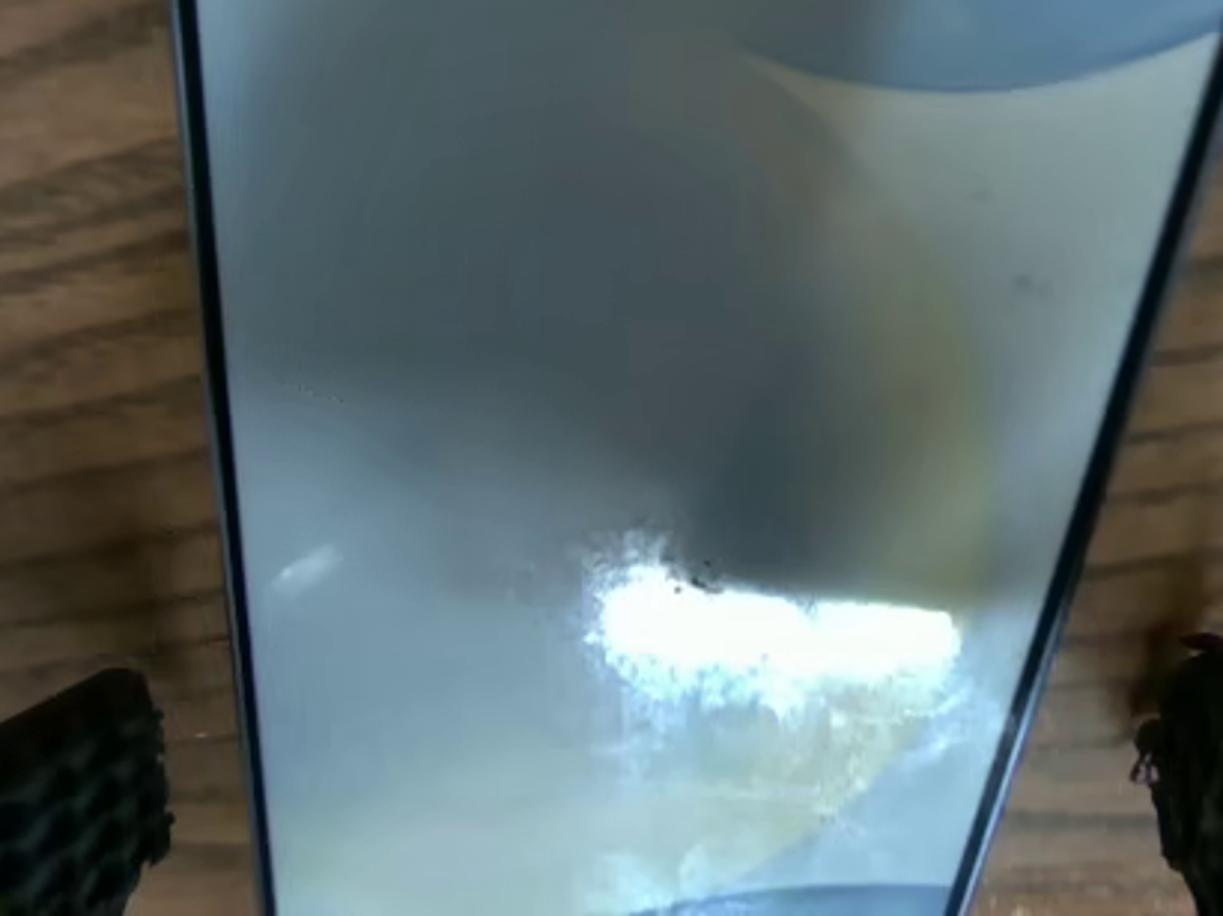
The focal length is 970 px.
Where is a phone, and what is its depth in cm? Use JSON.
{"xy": [705, 129], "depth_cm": 7.2}
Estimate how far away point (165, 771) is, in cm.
8.9
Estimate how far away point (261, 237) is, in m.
0.077
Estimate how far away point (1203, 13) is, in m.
0.070
